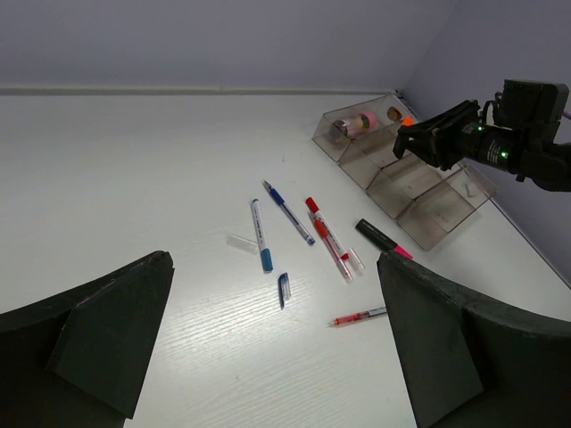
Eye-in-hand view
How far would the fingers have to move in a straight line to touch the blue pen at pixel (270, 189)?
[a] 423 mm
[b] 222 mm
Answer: [a]
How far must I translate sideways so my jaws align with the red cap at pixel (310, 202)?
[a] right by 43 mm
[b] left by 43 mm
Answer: [a]
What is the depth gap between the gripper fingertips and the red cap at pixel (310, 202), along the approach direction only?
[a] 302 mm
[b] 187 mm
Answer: [a]
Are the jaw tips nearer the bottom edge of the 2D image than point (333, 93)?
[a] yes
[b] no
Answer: [a]
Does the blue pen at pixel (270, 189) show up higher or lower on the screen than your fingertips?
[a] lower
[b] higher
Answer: [b]
